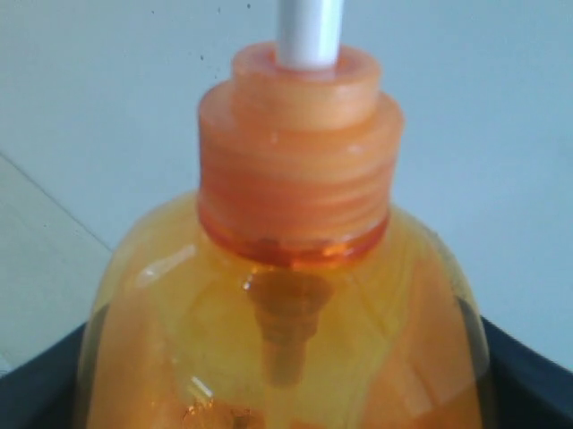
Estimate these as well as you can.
**whether point 124,231 is farther from the viewer than point 375,66
(yes/no)**
yes

**Is point 23,343 at a shallower depth than point 530,113? (yes/no)**
no

**Point 69,69: more than 26 cm from the lens or not? (yes/no)**
yes

**Compare point 149,133 with point 436,216: which one is closer to the camera? Answer in a sentence.**
Point 436,216 is nearer the lens.

